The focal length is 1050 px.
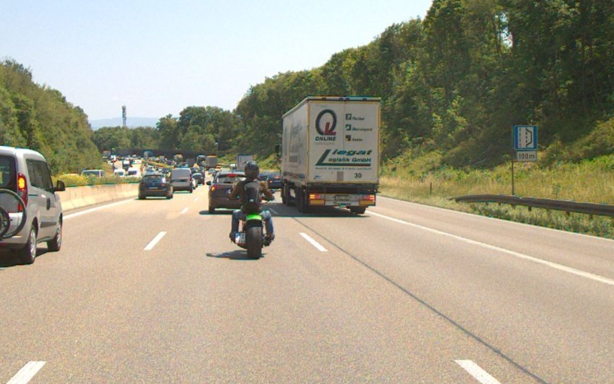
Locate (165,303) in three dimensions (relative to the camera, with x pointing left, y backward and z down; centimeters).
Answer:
(162, -1192, 121)

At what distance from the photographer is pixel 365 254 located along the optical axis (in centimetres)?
1935

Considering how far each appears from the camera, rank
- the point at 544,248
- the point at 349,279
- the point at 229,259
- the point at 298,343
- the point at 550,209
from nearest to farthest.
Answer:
the point at 298,343 < the point at 349,279 < the point at 229,259 < the point at 544,248 < the point at 550,209

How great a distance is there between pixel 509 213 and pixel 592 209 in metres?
7.48

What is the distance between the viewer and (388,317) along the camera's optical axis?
11042 mm

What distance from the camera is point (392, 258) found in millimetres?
18695

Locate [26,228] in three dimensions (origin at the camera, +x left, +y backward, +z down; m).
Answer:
(4.31, -15.89, 0.52)

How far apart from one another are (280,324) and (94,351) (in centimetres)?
223

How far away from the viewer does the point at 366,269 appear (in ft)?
54.0

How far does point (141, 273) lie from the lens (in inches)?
605

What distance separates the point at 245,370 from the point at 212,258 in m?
10.3

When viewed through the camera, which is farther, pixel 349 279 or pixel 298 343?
pixel 349 279

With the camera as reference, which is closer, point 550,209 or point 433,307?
point 433,307

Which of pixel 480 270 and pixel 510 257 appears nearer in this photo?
pixel 480 270

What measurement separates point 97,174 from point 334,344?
48.4 m

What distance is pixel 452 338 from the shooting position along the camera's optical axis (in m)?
9.64

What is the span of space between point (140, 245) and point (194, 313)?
10044 mm

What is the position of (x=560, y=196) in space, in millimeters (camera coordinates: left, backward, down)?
(-8545, -35936, 124)

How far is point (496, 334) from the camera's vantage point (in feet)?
33.0

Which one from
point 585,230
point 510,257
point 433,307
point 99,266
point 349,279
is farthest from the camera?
point 585,230

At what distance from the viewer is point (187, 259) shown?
57.9ft

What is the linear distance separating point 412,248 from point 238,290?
27.0 ft

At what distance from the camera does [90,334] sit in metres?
9.55
